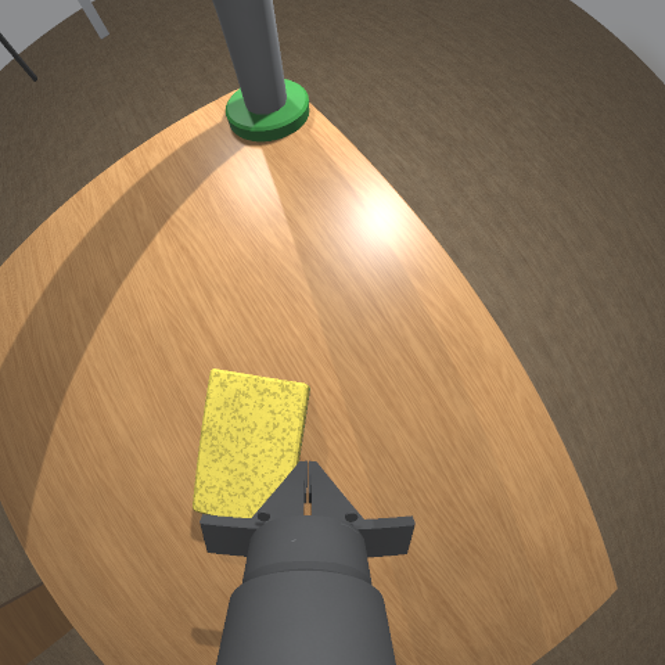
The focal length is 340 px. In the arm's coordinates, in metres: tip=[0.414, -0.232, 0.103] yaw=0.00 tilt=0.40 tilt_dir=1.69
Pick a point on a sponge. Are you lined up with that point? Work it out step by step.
Sponge: pixel (247, 441)
Spot straight below the gripper: (313, 444)
Gap right in the picture ~ -0.045 m
Gap up in the picture ~ 0.007 m
Picture right, in the arm's axes = (cos(yaw), sin(yaw)) = (cos(0.00), sin(0.00)) = (1.000, 0.000)
Picture up, in the arm's axes = (-sin(yaw), cos(yaw)) = (0.000, 1.000)
Move = gap right * picture right + gap up * picture up = -0.045 * (1.000, 0.000) + 0.007 * (0.000, 1.000) = (-0.045, 0.007) m
New position = tip + move = (0.414, -0.232) + (-0.045, 0.007) = (0.369, -0.225) m
Distance to move = sqrt((-0.045)**2 + 0.007**2) = 0.046 m
Lined up (within 0.02 m)? 0.046 >= 0.02, so no
